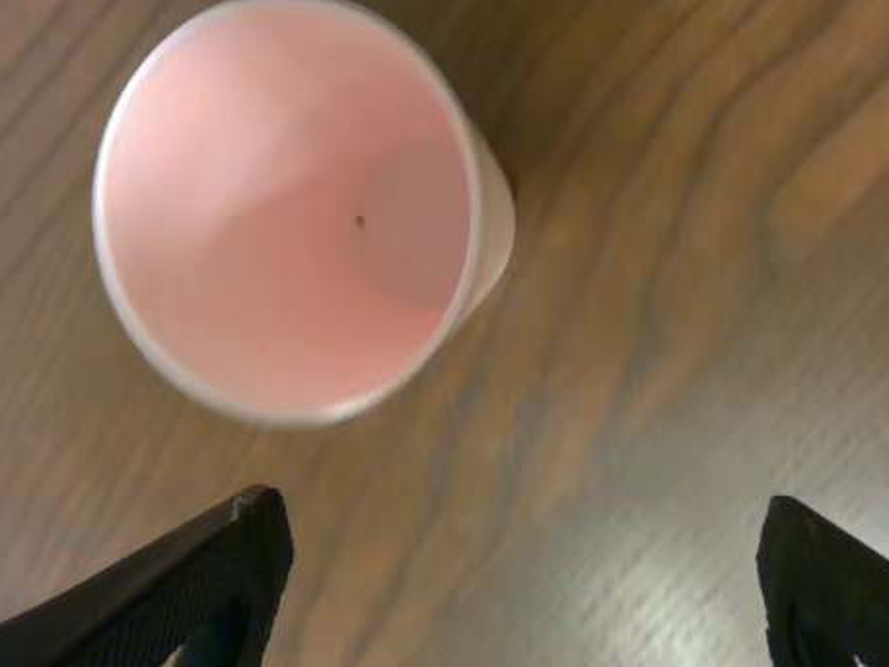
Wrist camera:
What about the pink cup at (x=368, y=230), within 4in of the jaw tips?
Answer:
no
